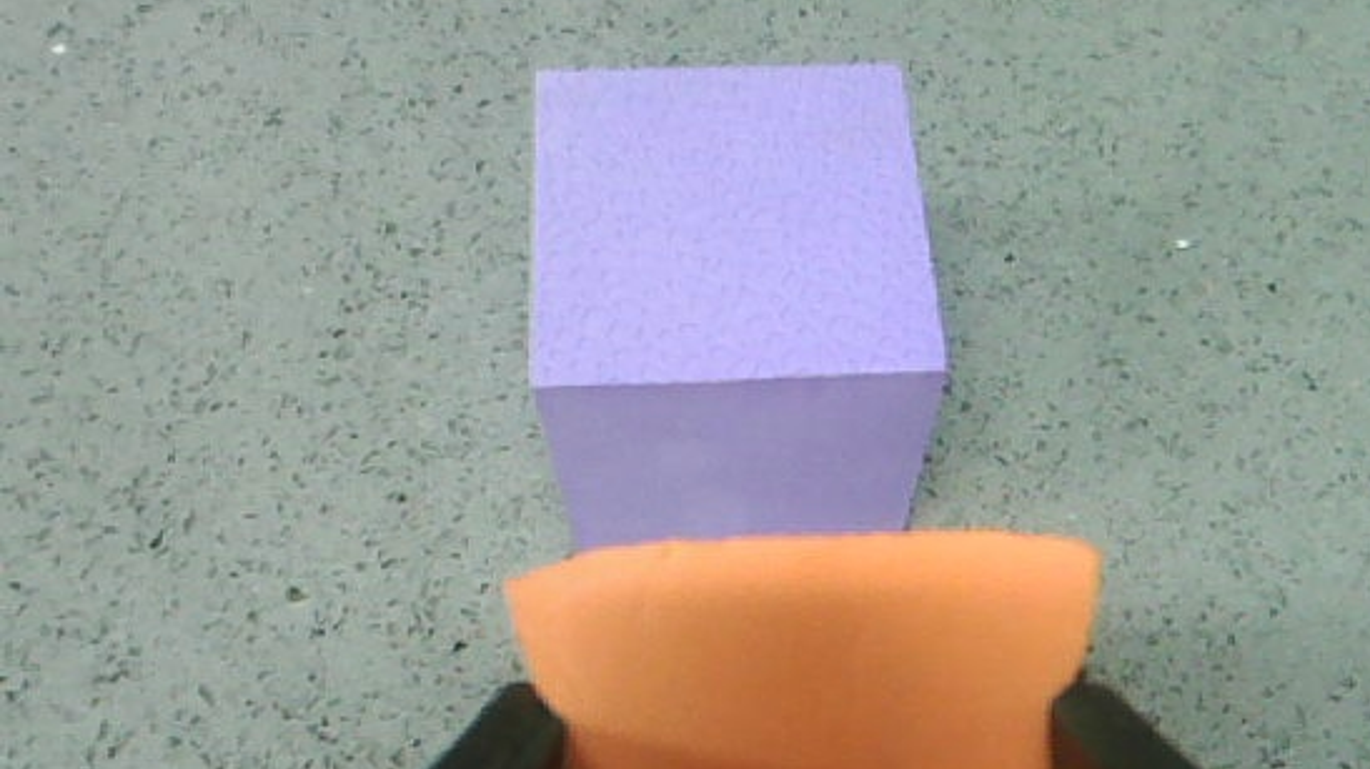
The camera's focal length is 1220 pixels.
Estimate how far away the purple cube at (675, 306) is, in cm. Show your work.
Actual size ≈ 5.9 cm
Opposite edges: (535, 309), (936, 302)
Size in the image = √((936 - 535)² + (309 - 302)²) = 401 px
Depth = focal length × actual size / size in the image = 1220 × 5.9 / 401 = 18.0 cm
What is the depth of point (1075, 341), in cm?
25.2
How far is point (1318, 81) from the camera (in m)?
0.290
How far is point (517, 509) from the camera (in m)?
0.230
